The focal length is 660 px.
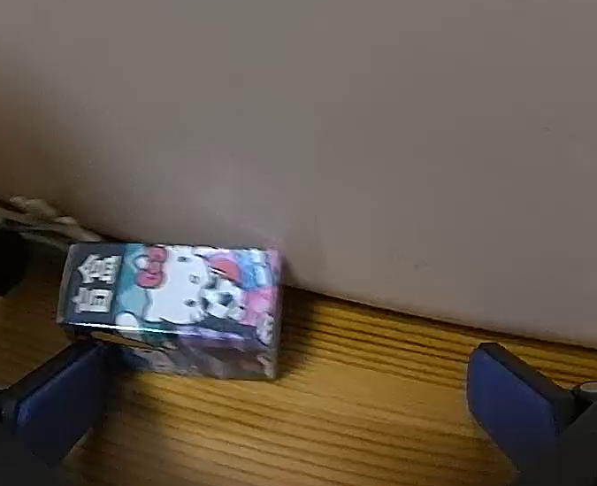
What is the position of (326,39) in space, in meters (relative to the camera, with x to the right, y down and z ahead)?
(0.005, -0.035, 0.110)

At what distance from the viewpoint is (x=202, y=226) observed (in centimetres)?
16.3

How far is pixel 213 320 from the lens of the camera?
147 mm

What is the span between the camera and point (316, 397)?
160 millimetres

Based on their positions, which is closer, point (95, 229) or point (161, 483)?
point (161, 483)

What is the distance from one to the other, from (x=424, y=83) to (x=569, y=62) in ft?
0.085

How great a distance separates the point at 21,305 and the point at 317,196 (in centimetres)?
9.6

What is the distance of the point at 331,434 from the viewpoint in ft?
0.503

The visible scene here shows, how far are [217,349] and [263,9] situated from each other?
3.05 inches

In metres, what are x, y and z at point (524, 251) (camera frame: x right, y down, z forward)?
(0.049, 0.002, 0.137)

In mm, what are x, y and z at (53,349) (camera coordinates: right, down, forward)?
(-66, 29, 169)

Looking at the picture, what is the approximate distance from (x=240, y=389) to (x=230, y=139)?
0.208 feet

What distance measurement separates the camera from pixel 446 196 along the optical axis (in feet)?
0.428

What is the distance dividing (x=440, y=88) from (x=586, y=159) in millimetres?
31

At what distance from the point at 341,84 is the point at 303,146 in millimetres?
18

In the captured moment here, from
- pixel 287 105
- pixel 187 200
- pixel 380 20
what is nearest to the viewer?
pixel 380 20

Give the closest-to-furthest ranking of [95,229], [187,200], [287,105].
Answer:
[287,105], [187,200], [95,229]

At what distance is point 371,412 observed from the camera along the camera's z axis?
157mm

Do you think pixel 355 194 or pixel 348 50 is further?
pixel 355 194

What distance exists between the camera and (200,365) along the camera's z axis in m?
0.158

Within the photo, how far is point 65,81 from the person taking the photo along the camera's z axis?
14.0 centimetres

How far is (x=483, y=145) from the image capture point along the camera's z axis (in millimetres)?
118

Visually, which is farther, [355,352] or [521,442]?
[355,352]
